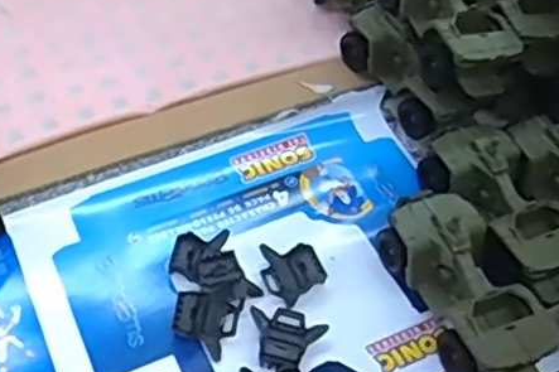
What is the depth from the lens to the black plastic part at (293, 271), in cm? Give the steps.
Edges: (261, 275), (327, 275)
True size parallel to the image plane: about 6.2 cm
Apparent size = 327 - 261 = 66 px
Focal length: about 780 px
Depth = focal length * true size / apparent size = 780 * 6.2 / 66 = 73.3 cm
